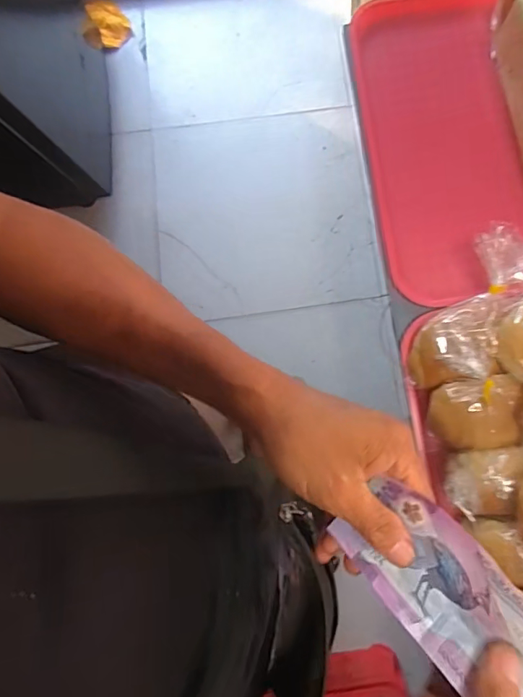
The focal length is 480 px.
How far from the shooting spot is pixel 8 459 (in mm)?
227

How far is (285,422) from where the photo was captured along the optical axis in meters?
0.28

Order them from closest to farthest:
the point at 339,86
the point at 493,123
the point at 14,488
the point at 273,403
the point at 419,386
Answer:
the point at 14,488 → the point at 273,403 → the point at 419,386 → the point at 493,123 → the point at 339,86

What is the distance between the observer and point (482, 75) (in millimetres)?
553

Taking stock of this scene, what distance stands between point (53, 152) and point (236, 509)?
974 millimetres

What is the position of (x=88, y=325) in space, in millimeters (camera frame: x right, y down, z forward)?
(-105, -17, 331)

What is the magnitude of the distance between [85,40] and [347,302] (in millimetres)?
1127

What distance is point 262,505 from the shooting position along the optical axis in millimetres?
383

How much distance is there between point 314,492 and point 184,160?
1.30 metres

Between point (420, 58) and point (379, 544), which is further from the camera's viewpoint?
point (420, 58)

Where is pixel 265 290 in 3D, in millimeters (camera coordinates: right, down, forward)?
(24, -164, 1321)

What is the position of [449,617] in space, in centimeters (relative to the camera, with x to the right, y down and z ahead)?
(10.8, 14.9, 27.3)

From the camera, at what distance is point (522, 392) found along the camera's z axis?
432 mm

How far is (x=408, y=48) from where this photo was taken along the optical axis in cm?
55.4

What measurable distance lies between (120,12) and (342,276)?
3.533 feet

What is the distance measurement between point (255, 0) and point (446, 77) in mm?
1166

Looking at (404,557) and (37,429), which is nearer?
(37,429)

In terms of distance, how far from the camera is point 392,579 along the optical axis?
0.29 metres

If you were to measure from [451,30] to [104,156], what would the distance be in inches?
45.51

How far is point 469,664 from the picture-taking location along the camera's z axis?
26.1 cm

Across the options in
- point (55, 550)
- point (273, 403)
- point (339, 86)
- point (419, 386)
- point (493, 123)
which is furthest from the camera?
point (339, 86)

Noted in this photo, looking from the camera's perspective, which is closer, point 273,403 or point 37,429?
point 37,429

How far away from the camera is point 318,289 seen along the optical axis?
129.9cm
